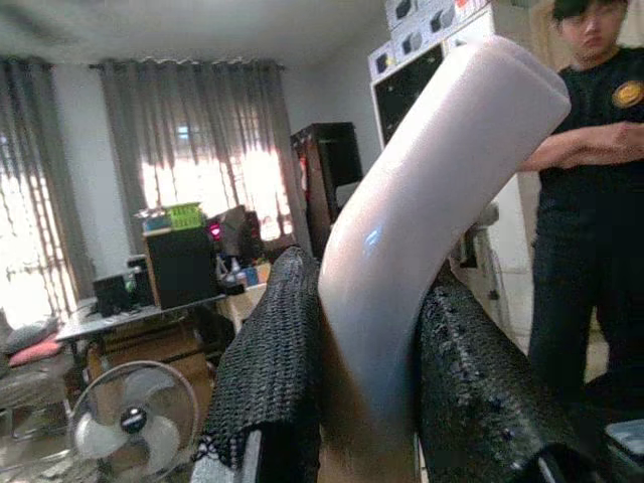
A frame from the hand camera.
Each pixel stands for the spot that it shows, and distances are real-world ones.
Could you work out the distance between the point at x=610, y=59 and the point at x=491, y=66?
They're about 131.6 cm apart.
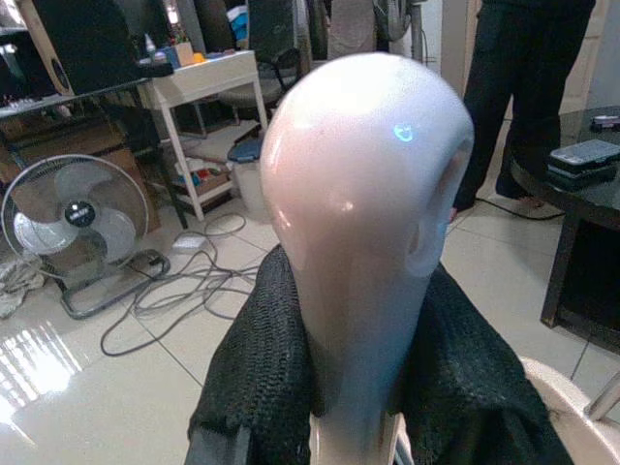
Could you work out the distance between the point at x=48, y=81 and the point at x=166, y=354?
They're about 108.7 cm apart.
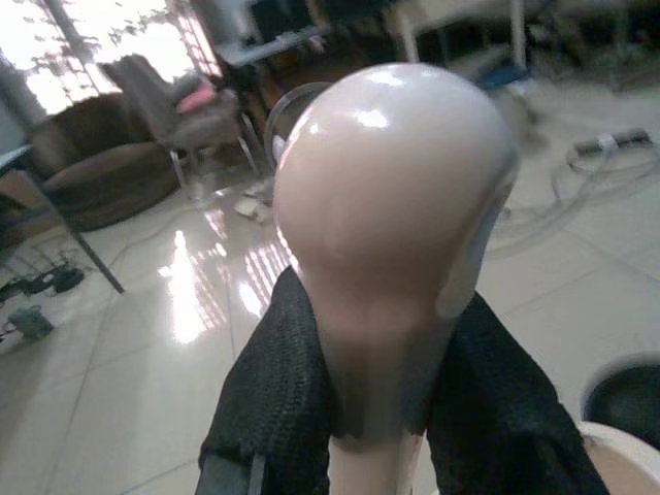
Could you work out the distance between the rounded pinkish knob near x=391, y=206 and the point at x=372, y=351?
They're about 2.2 cm apart.
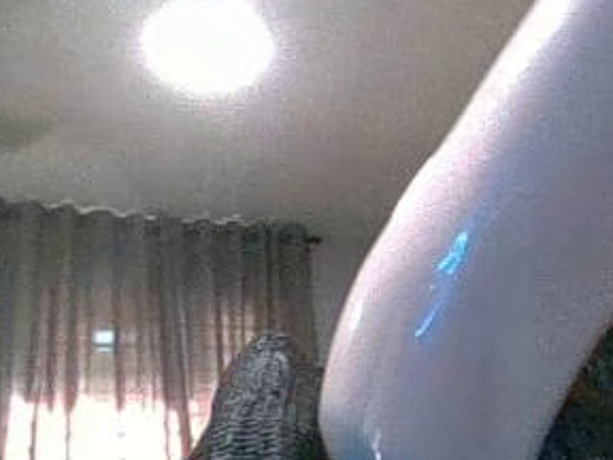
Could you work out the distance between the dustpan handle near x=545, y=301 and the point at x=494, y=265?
They're about 0.5 cm apart.
